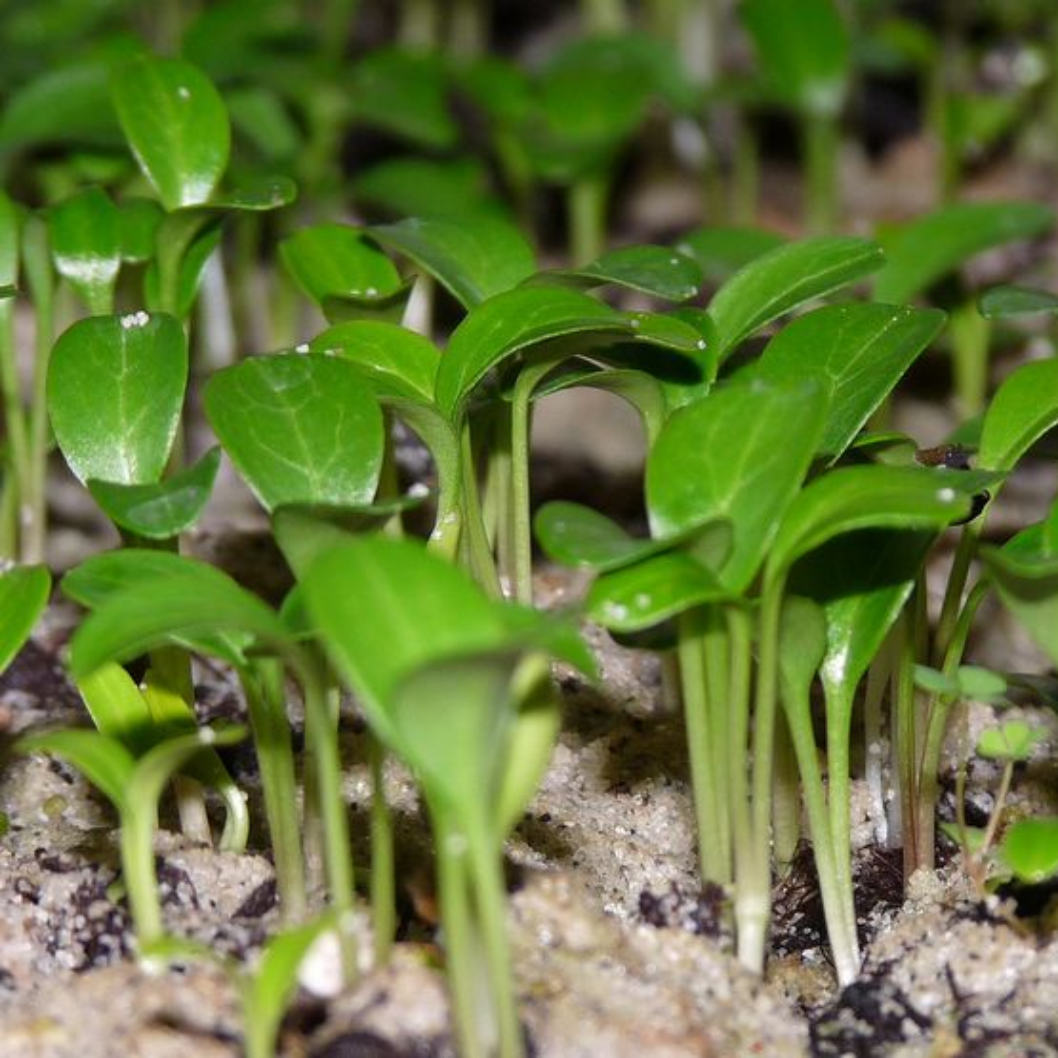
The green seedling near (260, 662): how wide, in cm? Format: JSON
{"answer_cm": 2.2}
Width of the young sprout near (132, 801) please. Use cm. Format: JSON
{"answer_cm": 2.1}
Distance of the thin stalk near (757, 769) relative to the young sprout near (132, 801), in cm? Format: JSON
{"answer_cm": 6.2}
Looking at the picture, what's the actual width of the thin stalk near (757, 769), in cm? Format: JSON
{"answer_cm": 0.3}
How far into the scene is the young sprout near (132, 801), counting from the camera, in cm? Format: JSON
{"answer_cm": 24.0}
